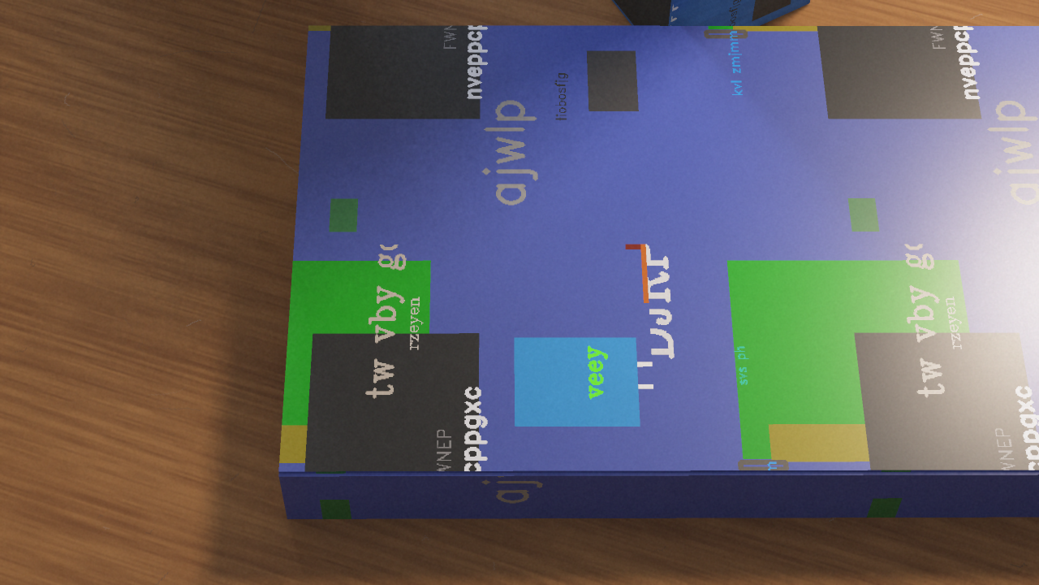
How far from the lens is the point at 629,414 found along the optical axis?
552mm

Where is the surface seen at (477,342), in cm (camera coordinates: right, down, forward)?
(-1.2, 1.4, 56.5)

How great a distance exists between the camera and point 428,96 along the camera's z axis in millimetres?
615

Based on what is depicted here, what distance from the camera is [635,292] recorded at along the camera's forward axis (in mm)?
575

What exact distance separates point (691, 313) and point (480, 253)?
65 mm

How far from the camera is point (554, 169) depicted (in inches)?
23.60

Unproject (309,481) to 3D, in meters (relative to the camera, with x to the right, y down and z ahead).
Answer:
(-0.059, 0.053, 0.544)

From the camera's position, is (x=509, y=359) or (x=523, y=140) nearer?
(x=509, y=359)

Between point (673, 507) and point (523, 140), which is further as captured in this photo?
point (523, 140)

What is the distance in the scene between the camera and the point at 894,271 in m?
0.580

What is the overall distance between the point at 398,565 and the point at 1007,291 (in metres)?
0.196

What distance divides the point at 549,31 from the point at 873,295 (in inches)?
5.46

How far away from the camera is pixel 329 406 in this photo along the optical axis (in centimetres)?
55.3

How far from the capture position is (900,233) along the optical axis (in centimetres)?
58.8

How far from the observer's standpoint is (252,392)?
0.587 meters

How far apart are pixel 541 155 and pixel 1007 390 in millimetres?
157

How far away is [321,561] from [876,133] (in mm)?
216

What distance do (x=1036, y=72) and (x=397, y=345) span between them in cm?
22.6

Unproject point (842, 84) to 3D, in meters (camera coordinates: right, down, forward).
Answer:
(0.103, -0.066, 0.619)

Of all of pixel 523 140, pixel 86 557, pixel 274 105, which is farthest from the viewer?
pixel 274 105

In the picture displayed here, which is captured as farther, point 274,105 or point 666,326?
point 274,105

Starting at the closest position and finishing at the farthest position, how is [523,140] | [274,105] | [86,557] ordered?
[86,557] → [523,140] → [274,105]

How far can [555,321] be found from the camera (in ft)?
1.867
